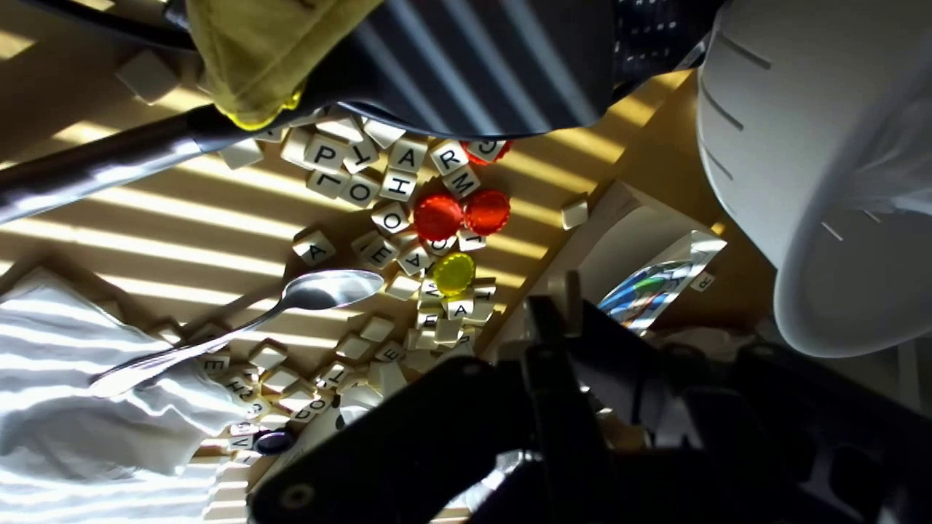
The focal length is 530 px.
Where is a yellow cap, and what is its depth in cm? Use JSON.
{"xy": [454, 274], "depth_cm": 36.4}
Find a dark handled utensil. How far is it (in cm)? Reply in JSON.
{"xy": [480, 79], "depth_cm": 24.5}
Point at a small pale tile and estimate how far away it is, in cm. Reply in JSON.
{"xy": [573, 302], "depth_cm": 15.5}
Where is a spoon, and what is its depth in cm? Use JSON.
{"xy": [327, 290], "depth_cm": 33.6}
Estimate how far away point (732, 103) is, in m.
0.256
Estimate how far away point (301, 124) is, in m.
0.268
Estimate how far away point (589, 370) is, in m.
0.148
